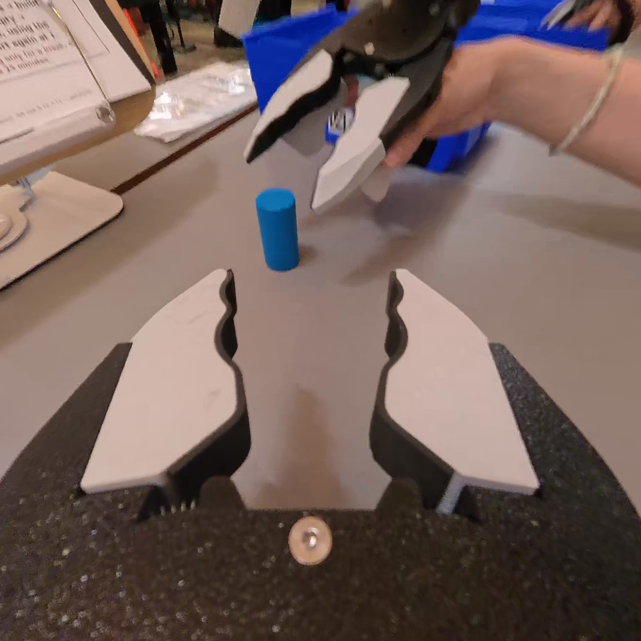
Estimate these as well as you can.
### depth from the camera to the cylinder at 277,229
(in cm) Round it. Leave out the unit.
26

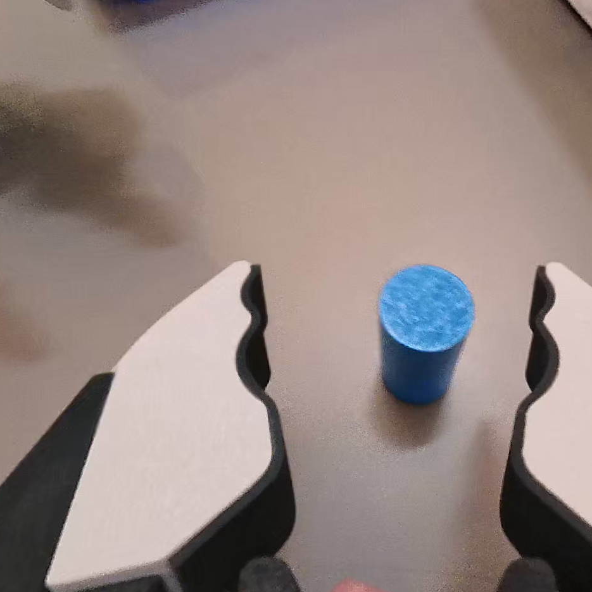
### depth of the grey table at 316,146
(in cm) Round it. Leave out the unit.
27

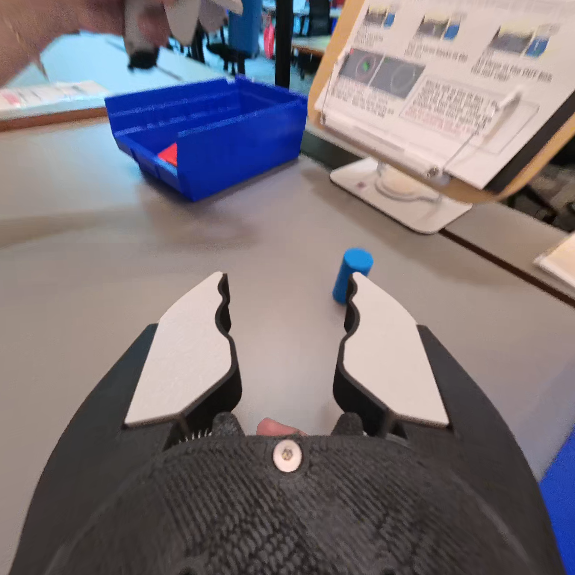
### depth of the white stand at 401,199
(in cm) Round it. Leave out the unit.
43

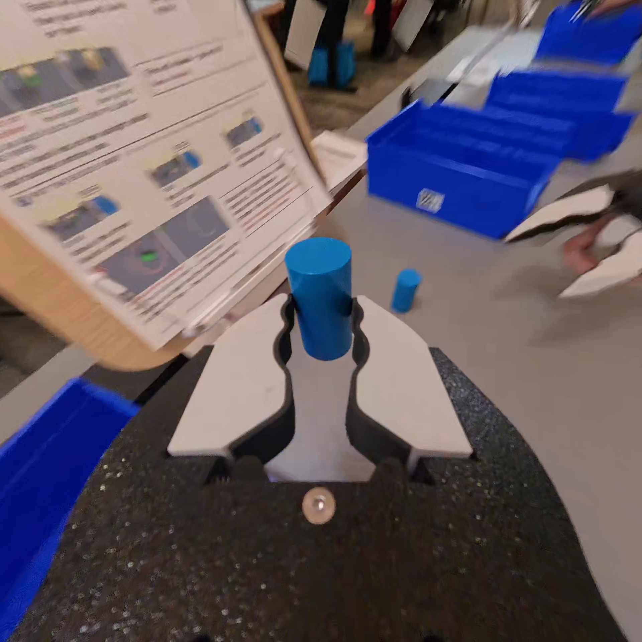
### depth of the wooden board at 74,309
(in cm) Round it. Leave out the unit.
22

